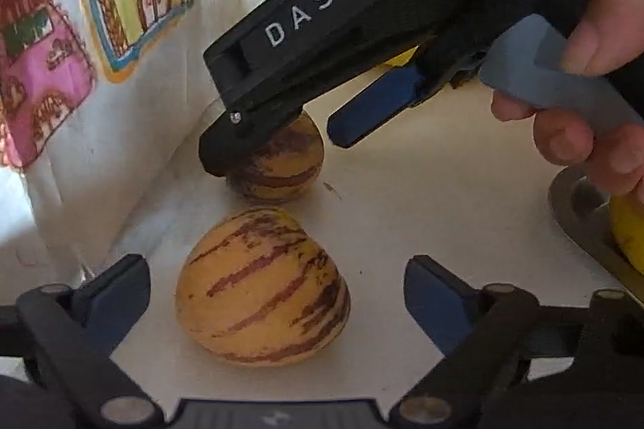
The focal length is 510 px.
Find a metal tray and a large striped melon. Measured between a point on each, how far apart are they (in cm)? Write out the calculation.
Metal tray: pixel (588, 232), depth ≈ 18.6 cm
Large striped melon: pixel (262, 297), depth ≈ 13.9 cm
Gap across the image ≈ 13.8 cm
Depth gap = 18.6 - 13.9 = 4.7 cm
Straight-line distance = √(gap across the image² + depth gap²) = √(13.8² + 4.7²) = 14.6 cm
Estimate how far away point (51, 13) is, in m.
0.133
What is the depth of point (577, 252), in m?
0.191
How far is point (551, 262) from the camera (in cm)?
18.8
